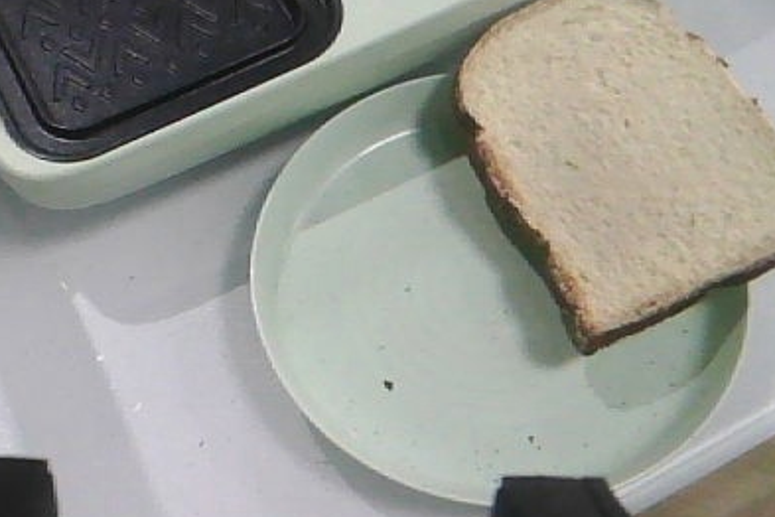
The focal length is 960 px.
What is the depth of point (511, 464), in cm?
35.1
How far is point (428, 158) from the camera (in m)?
0.41
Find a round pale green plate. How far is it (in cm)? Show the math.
Location: (417, 336)
Opposite edges: (278, 180), (665, 455)
Span in pixels = √((665 - 278)² + (455 - 180)²) = 475 px
True span ≈ 17.7 cm
Depth = focal length × true span / span in pixels = 960 × 17.7 / 475 = 35.8 cm
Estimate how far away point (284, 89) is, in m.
0.37
